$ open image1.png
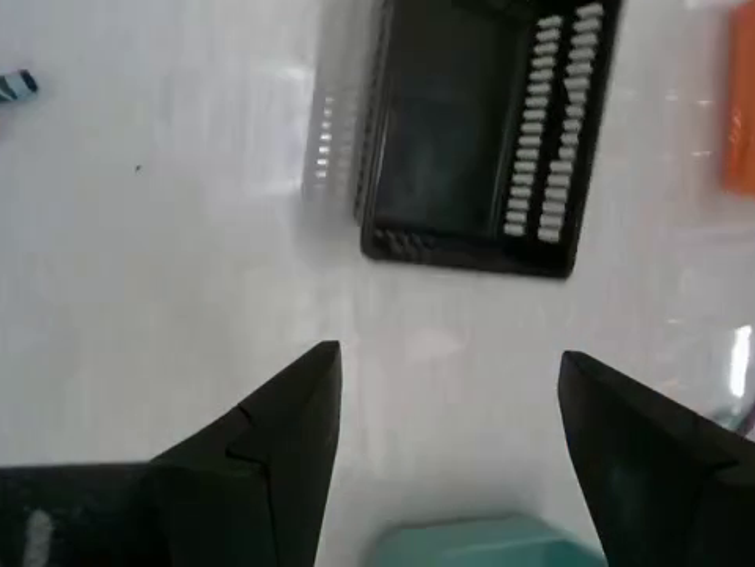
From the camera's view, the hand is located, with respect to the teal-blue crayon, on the right.
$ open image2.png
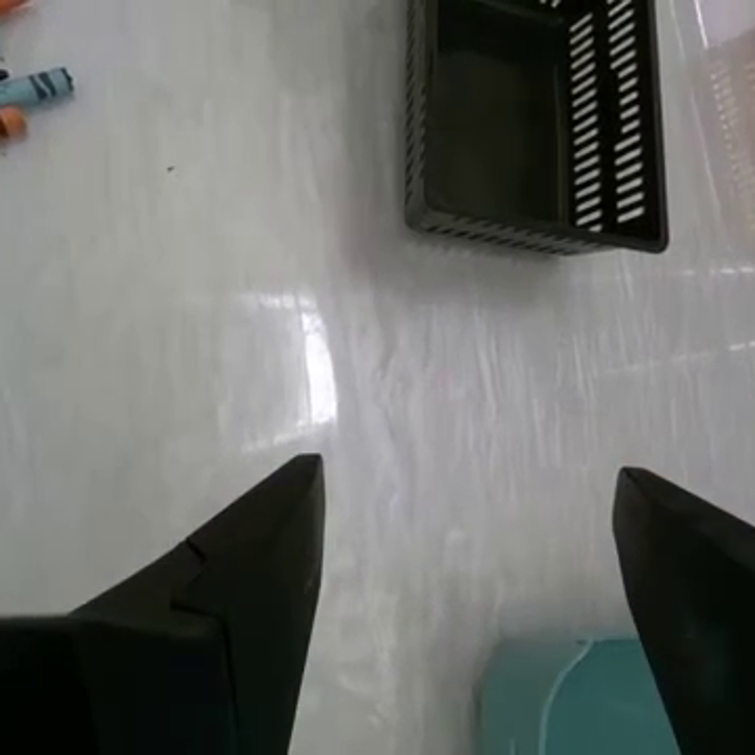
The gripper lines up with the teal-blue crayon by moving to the left.
